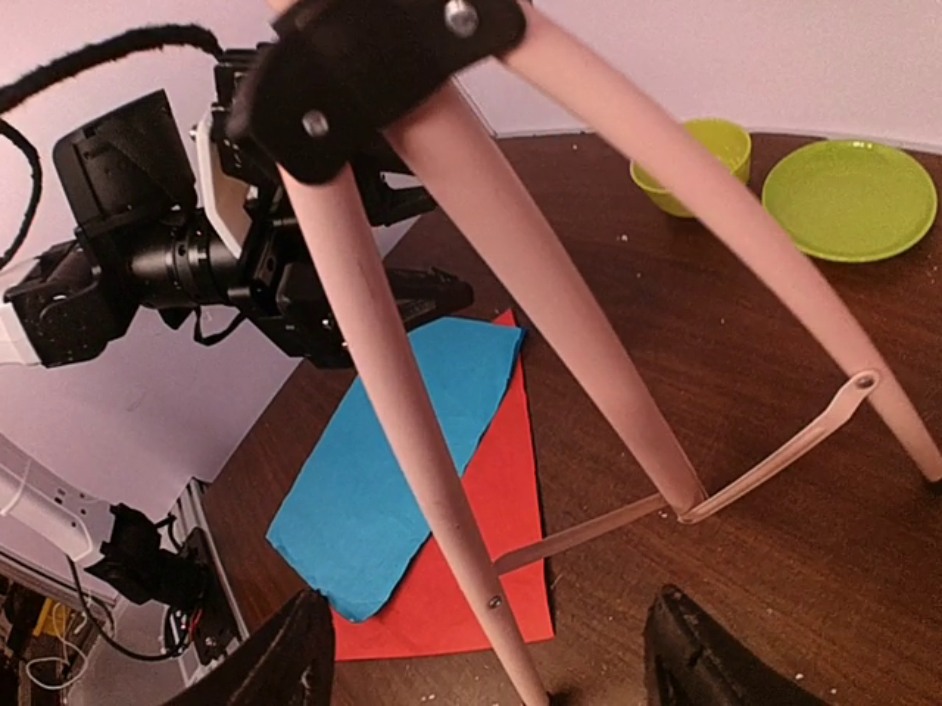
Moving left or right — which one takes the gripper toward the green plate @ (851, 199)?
right
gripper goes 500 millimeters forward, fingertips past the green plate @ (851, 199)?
yes
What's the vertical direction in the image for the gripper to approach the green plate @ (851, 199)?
up
